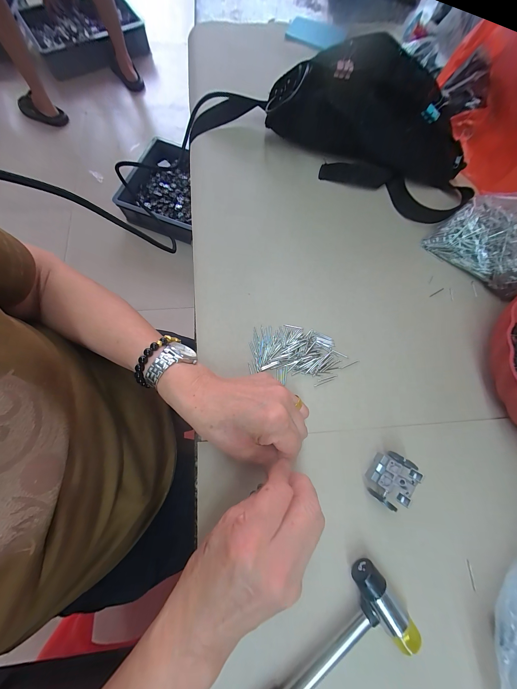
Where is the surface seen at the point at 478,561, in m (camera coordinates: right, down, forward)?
(0.215, 0.212, 0.234)

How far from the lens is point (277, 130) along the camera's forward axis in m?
0.346

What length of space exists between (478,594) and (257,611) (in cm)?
23.3

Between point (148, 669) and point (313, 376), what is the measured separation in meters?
0.248

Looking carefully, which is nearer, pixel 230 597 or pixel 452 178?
pixel 230 597

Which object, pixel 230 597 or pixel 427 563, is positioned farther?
pixel 427 563

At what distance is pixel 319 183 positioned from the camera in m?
0.355

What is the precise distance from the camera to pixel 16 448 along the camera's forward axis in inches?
6.37

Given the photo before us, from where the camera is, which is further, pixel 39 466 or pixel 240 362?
pixel 240 362

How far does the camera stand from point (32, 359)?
0.184 metres

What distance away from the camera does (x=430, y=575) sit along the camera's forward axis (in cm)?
23.3

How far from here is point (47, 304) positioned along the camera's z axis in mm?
250

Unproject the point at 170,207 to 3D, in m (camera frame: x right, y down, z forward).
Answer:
(-0.389, -0.606, 1.058)

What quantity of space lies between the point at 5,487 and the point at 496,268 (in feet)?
1.698

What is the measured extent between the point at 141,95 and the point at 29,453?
5.969 feet

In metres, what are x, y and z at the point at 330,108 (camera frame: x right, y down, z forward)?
(0.090, -0.297, 0.301)

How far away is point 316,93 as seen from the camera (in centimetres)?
29.8

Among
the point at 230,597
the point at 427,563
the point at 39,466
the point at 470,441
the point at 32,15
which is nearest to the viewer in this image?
the point at 230,597

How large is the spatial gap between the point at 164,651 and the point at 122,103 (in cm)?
203.8

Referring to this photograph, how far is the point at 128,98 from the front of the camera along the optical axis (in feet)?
4.245

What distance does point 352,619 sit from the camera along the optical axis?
20.9 cm

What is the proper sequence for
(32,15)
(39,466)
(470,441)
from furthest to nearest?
(32,15), (470,441), (39,466)

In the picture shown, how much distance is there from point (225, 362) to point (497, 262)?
0.356m
